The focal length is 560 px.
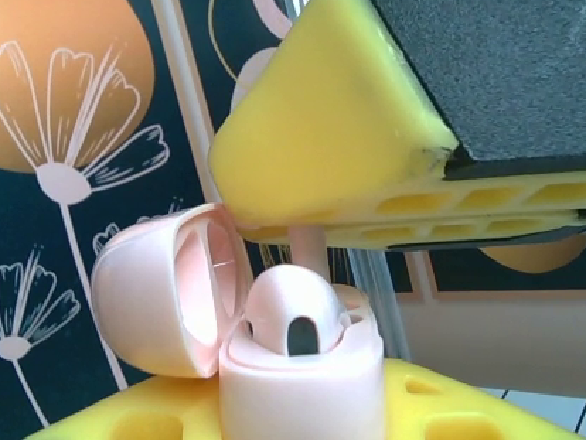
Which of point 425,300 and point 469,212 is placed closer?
point 469,212

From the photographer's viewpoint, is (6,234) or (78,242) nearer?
(6,234)

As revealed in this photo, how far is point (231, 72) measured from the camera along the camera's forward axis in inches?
29.31

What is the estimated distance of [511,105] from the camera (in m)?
0.070

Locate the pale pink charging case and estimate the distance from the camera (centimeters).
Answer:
(295, 420), 6.2 centimeters

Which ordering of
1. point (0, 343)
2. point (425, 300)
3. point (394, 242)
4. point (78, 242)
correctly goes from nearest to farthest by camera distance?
point (394, 242) → point (0, 343) → point (78, 242) → point (425, 300)

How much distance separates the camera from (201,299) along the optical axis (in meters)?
0.079

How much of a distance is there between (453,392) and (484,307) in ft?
2.607

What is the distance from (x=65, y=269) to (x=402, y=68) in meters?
0.543

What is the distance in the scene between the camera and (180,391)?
77 millimetres

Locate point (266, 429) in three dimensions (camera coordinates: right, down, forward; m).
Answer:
(-0.003, 0.023, 0.063)

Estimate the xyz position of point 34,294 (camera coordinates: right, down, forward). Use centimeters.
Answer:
(-24.2, 7.0, 53.2)

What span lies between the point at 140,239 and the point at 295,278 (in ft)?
0.068

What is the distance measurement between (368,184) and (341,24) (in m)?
0.022

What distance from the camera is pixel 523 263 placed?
0.767m

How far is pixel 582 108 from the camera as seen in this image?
6.9 cm

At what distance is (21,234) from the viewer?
52.7cm

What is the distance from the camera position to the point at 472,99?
0.070 metres
